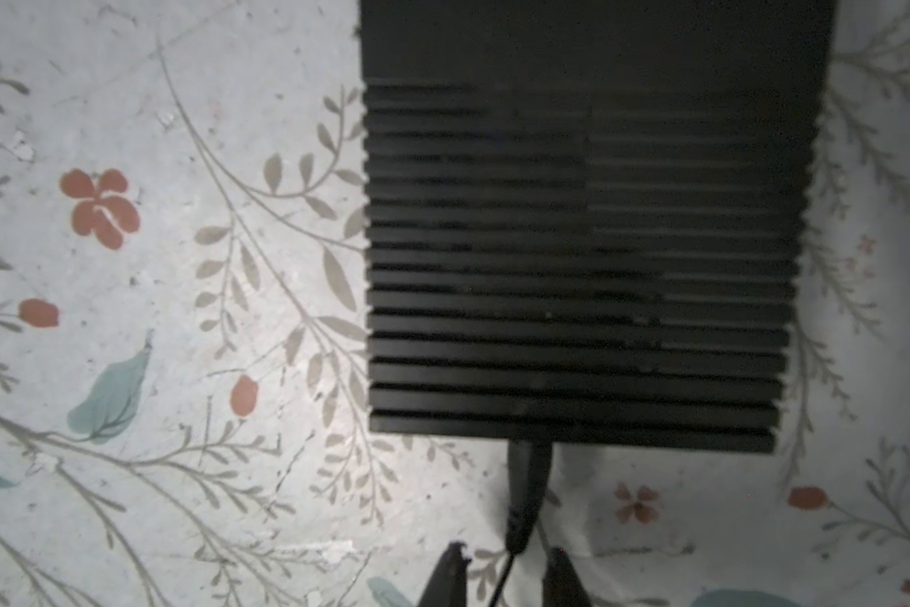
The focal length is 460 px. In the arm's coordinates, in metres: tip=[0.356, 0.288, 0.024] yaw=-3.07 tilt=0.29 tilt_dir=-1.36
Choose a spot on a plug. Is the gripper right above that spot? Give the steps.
Plug: pixel (529, 479)
Going straight down, the gripper lands at: (501, 534)
Offset right in the picture: about 0.006 m
Offset up in the picture: about 0.016 m
Picture right, in the arm's axes = (cos(yaw), sin(yaw)) = (cos(-3.07), sin(-3.07)) = (-0.997, -0.072)
Picture up, in the arm's axes = (-sin(yaw), cos(yaw)) = (0.072, -0.997)
Move = offset right * picture right + offset up * picture up = 0.006 * (-0.997, -0.072) + 0.016 * (0.072, -0.997) = (-0.005, -0.016) m
Goal = tip + move = (0.356, 0.288) + (-0.005, -0.016) = (0.351, 0.272) m
Length of the move = sqrt((-0.005)^2 + (-0.016)^2) = 0.017 m
Lined up (within 0.02 m)? 0.017 < 0.02, so yes
